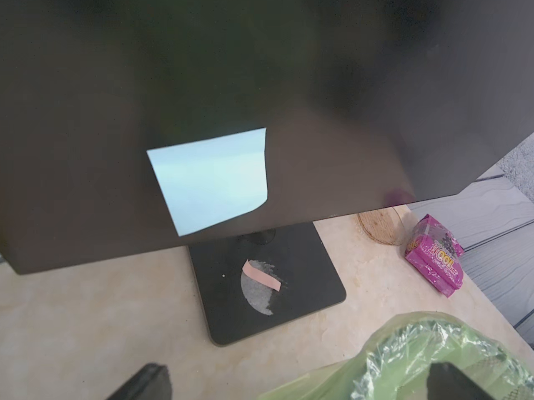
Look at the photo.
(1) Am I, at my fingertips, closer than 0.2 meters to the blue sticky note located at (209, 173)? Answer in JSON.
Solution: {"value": true}
